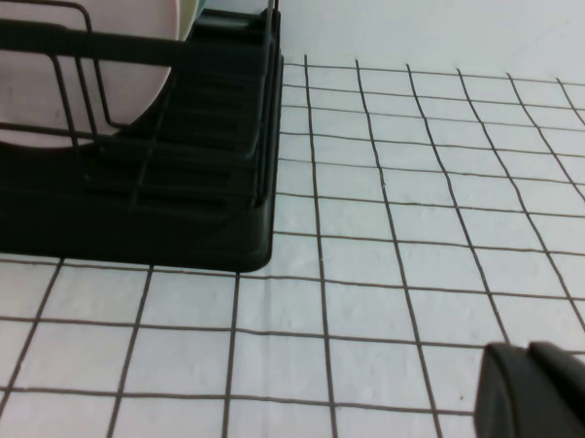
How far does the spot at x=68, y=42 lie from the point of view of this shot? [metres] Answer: Somewhere near 0.286 meters.
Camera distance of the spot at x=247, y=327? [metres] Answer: The camera is 0.337 meters from the spot at x=247, y=327.
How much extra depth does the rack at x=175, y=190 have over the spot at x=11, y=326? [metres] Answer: My estimate is 0.061 meters.
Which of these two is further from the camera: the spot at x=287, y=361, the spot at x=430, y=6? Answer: The spot at x=430, y=6, I'd say.
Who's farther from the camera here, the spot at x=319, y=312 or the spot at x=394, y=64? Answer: The spot at x=394, y=64, it's more distant.
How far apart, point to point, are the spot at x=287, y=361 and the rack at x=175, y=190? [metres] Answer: Somewhere around 0.135 meters.
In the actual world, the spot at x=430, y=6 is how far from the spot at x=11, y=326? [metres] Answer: 0.478 meters or so.
